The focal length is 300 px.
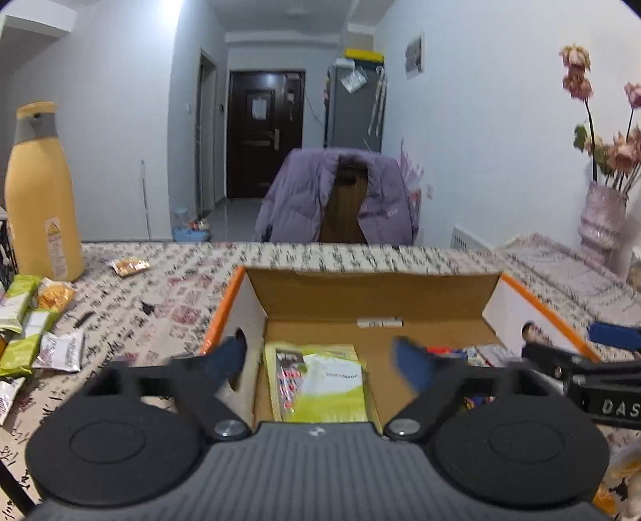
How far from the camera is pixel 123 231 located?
237.8cm

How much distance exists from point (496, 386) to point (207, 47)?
3.954 m

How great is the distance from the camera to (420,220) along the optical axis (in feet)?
6.401

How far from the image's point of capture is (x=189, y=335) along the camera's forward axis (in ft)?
0.995

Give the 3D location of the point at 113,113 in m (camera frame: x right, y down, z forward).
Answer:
(-1.825, -1.374, 1.944)

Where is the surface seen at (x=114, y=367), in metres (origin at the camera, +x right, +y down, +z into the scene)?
(-0.066, 0.032, 0.077)

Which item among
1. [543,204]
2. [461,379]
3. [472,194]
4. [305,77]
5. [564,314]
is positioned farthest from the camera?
[305,77]

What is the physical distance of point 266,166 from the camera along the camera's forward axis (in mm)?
4357

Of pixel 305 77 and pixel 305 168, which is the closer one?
pixel 305 168

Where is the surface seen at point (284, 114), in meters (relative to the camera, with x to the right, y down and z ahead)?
(-0.506, -2.297, 4.078)

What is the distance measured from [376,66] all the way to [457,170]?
186.0cm

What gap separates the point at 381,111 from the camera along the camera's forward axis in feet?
8.656

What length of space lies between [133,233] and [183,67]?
1.653 metres

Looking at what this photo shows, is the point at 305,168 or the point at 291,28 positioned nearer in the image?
the point at 305,168

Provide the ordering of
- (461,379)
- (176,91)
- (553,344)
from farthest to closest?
1. (176,91)
2. (553,344)
3. (461,379)

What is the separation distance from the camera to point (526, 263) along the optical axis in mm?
566

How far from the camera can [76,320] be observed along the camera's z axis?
293mm

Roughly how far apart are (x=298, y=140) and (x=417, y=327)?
442.0 centimetres

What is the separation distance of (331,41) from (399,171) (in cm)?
372.3

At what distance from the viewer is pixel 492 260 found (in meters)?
0.581

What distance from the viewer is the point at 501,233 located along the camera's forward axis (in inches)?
42.97

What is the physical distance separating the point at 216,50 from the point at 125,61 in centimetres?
165.5

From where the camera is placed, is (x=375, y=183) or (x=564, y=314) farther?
(x=375, y=183)
